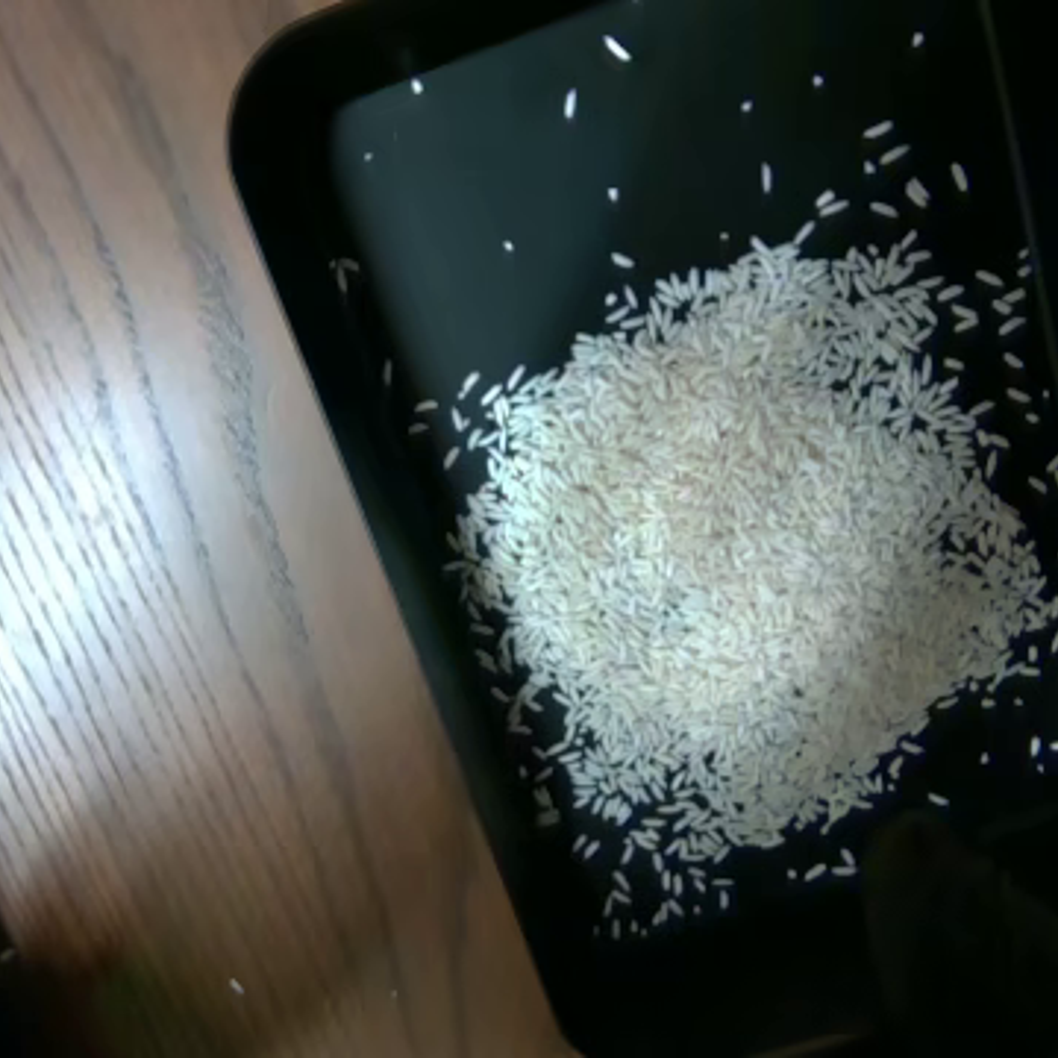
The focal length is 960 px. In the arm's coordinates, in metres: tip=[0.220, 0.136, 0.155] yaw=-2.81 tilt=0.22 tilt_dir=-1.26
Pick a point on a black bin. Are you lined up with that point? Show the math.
Black bin: at (383, 442)
Where the gripper would land: (409, 513)
Gap right in the image ≈ -0.007 m
Gap up in the image ≈ 0.018 m
Image right, in the arm's axes = (cos(yaw), sin(yaw)) = (cos(-2.81), sin(-2.81)) = (-0.946, -0.326)
Image up, in the arm's axes = (-sin(yaw), cos(yaw)) = (0.326, -0.946)
Move = gap right · image right + gap up · image up = -0.007 · (-0.946, -0.326) + 0.018 · (0.326, -0.946) = (0.012, -0.015) m
Target = tip + move = (0.220, 0.136) + (0.012, -0.015) = (0.232, 0.121) m
Length of the move = √(0.012² + (-0.015)²) = 0.019 m
Lined up (within 0.02 m)? 0.019 < 0.02, so yes
